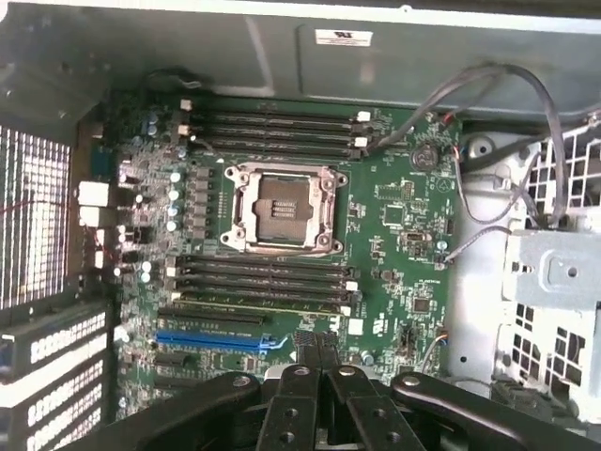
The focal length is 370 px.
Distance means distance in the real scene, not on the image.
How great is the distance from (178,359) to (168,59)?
234 millimetres

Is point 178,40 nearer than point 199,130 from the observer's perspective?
Yes

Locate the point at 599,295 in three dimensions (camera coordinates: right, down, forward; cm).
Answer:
(18.9, 4.1, 23.0)

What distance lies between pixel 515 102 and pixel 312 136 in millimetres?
159

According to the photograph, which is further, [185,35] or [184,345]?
[184,345]

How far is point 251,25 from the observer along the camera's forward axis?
0.645 feet

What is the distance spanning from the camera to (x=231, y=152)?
313mm

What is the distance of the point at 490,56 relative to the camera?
0.682 feet

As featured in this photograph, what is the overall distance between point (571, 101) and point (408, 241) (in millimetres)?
156

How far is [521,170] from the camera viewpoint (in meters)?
0.32

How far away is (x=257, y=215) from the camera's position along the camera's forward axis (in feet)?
1.02

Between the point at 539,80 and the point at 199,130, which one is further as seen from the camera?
the point at 199,130

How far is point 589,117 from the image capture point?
285 mm

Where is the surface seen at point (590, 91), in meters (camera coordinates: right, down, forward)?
(0.199, -0.095, 0.251)

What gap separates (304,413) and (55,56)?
24.4cm

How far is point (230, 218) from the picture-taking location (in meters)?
0.32

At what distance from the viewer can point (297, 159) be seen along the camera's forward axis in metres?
0.31
